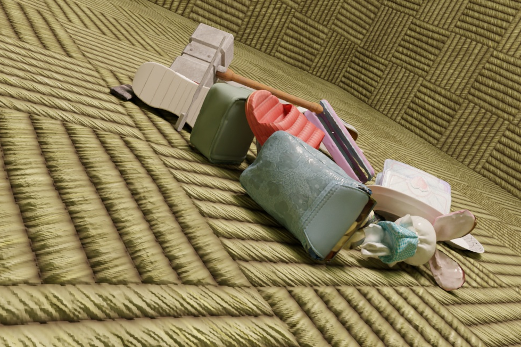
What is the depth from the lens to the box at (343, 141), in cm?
112.1
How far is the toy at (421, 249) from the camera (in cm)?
76.0
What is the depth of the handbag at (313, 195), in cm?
68.7
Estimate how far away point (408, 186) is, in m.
0.99
